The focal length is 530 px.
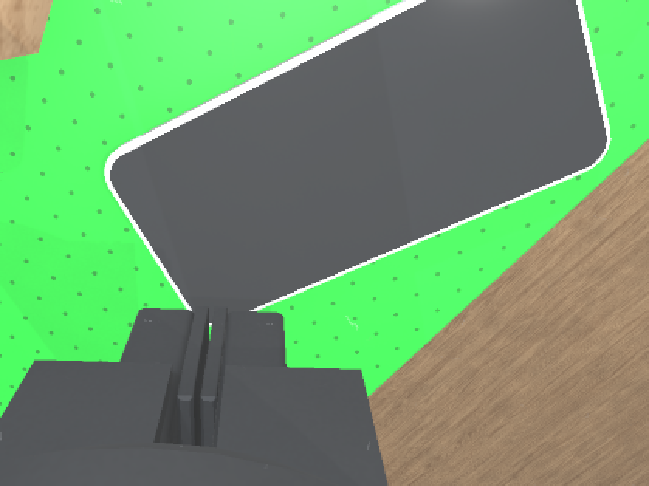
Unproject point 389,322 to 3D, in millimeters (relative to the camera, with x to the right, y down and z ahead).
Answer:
(23, 29, 193)

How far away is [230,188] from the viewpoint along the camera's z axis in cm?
15.8

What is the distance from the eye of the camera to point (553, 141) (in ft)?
0.533

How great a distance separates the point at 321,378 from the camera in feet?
0.257

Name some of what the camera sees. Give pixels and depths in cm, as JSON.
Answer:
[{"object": "phone", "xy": [374, 136], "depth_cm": 15.6}]

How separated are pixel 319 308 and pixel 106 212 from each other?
0.080m

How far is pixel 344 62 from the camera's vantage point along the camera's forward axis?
5.78 inches

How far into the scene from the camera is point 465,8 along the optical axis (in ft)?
0.474

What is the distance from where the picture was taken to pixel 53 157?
0.156 metres

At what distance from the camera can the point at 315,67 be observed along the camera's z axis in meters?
0.146

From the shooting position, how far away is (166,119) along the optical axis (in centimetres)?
15.6

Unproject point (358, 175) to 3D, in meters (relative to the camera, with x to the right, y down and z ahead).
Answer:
(0.010, -0.020, 0.161)
